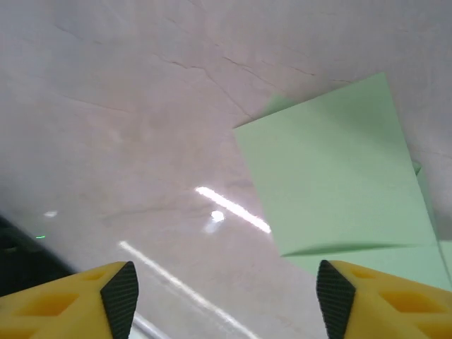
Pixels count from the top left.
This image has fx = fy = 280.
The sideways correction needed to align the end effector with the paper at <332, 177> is 70 millimeters to the right.
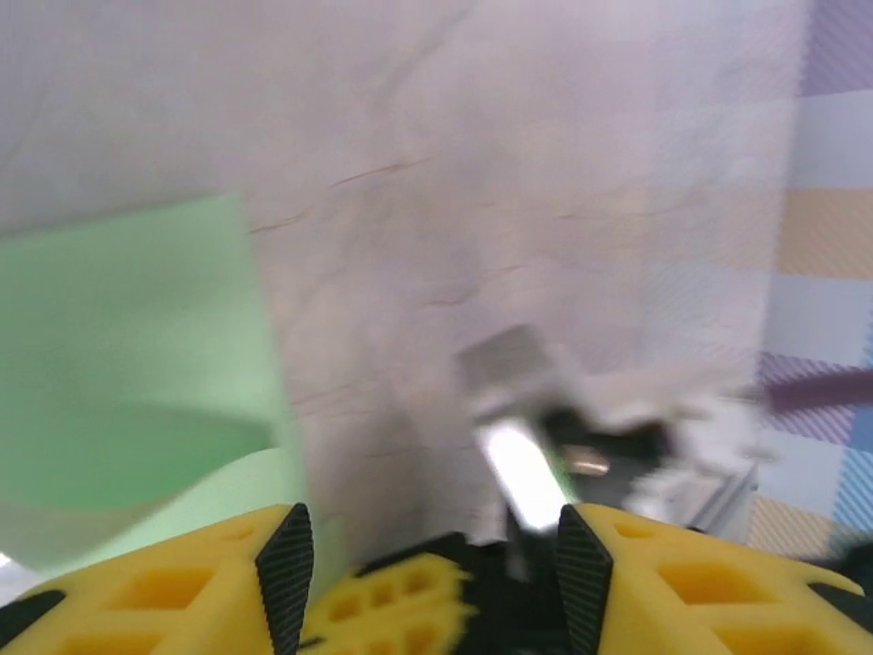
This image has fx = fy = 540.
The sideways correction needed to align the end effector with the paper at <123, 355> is 66 millimeters to the left.
